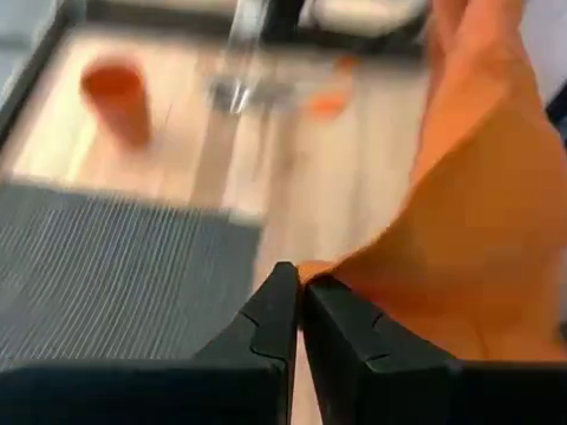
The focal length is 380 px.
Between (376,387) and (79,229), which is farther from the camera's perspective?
(79,229)

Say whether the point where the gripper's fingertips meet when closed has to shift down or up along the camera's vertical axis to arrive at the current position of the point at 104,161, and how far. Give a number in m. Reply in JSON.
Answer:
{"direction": "up", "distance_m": 0.091}

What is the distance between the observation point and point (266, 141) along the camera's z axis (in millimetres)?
548

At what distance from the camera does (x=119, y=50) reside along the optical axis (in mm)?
607

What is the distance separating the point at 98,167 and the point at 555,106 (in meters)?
0.78

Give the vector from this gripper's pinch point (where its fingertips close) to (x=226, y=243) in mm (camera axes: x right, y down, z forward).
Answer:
(-75, 19, 364)

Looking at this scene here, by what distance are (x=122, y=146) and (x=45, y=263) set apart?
0.608 ft

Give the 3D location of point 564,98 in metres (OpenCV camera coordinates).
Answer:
(0.489, -0.199, 0.695)

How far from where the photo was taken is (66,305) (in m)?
0.42

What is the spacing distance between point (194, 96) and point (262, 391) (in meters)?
0.59

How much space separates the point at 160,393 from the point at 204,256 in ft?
1.44

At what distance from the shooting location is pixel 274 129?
55.9cm

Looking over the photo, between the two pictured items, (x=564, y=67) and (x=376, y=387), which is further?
(x=564, y=67)

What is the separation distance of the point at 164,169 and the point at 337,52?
34.8 cm

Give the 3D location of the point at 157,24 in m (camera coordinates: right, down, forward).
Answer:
(-0.215, -0.321, 0.639)

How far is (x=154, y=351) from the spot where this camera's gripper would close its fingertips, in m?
0.36

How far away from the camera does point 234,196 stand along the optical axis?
50.4cm

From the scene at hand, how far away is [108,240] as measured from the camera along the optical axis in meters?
0.46

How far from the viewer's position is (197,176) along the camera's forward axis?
51.3cm

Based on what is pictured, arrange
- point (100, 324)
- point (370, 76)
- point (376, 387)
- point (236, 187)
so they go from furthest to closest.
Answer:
point (370, 76), point (236, 187), point (100, 324), point (376, 387)

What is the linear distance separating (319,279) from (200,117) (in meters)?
0.51

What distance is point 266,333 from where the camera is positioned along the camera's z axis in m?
0.07

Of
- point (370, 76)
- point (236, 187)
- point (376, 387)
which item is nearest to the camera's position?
point (376, 387)

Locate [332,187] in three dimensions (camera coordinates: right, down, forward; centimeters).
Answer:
(6.5, -3.4, 52.3)

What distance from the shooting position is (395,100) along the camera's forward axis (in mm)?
602

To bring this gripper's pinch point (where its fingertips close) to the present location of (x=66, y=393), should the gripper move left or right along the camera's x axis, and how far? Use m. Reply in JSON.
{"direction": "left", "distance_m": 0.023}
